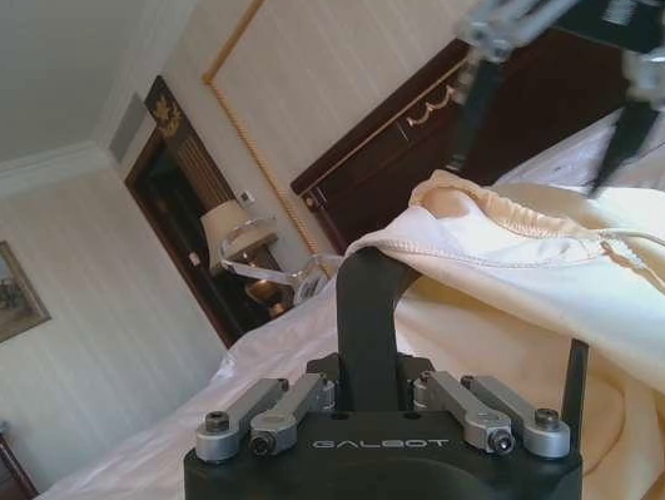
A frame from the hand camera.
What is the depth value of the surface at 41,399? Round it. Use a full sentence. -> The distance between the lens and the surface at 41,399 is 3.1 m.
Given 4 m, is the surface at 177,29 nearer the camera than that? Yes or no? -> yes
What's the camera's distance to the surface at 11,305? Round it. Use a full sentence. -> The surface at 11,305 appears at a camera distance of 3.2 m.
